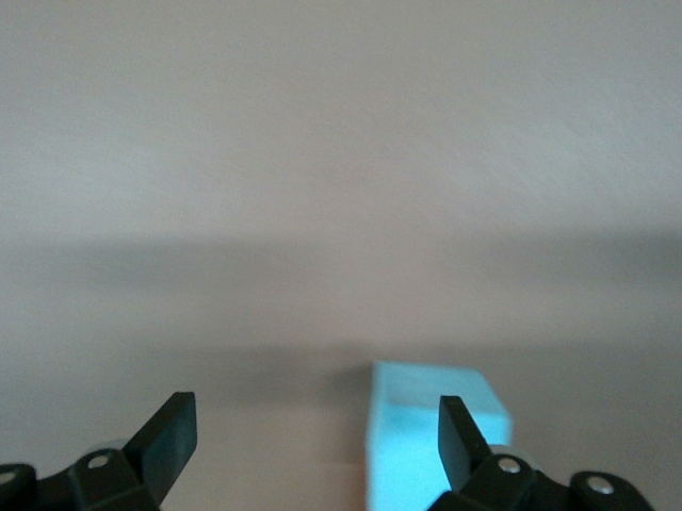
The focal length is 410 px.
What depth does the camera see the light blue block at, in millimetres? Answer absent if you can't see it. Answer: The distance from the camera to the light blue block comes out to 196mm.
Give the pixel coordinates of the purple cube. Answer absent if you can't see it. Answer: absent
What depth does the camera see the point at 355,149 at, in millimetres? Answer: The image puts the point at 355,149 at a depth of 237mm.
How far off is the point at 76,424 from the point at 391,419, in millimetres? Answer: Straight-line distance, the point at 391,419 to the point at 76,424: 215mm.
